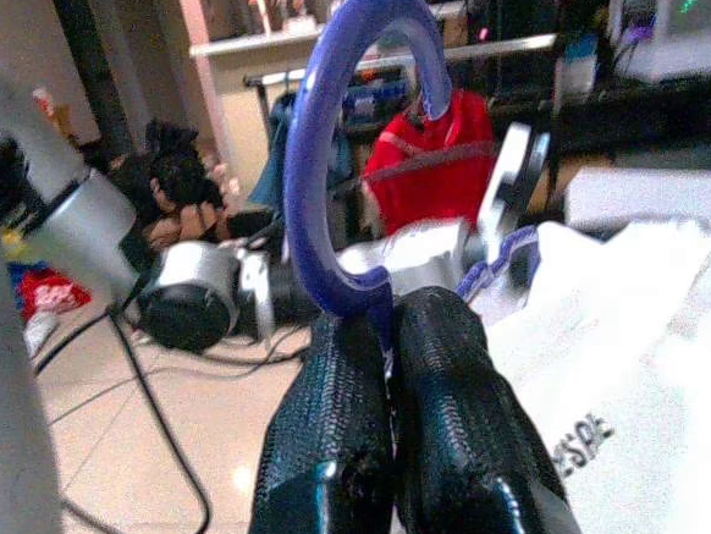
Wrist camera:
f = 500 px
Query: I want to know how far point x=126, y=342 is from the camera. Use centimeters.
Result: 35.7 cm
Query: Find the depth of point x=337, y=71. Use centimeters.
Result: 6.4 cm
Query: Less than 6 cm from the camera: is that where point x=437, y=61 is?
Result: no
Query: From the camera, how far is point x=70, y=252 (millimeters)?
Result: 309 mm
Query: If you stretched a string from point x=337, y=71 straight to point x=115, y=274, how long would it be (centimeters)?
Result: 30.4 cm
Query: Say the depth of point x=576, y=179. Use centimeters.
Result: 86.7 cm
